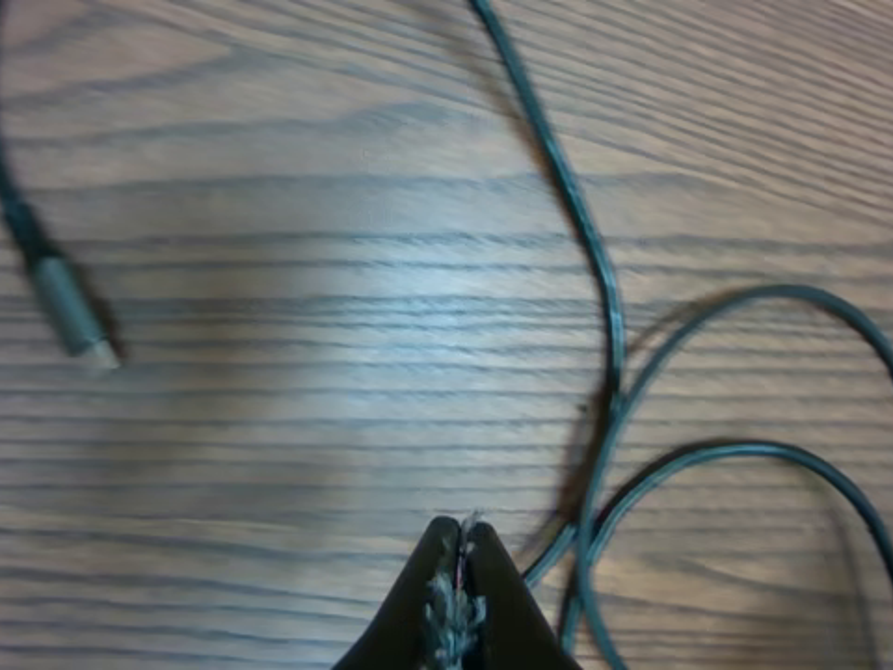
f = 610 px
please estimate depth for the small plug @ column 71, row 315 ~13.5 centimetres
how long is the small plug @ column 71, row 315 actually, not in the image ~2.9 centimetres
